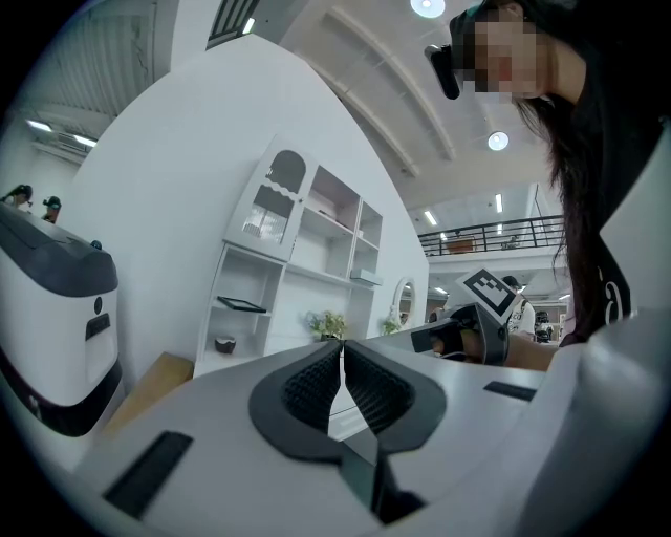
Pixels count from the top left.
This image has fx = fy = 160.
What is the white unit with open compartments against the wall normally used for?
It is normally used for storing and displaying household items.
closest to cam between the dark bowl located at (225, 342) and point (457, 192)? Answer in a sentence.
The dark bowl located at (225, 342) is closer to the camera.
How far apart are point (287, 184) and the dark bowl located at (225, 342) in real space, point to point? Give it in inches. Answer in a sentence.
It comes to 32.9 inches.
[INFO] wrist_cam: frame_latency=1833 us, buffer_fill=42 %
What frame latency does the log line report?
The log line reports a frame latency of 1833 us.
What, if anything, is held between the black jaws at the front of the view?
The jaws do not appear to be holding anything.
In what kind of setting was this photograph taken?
A large, white-walled indoor space
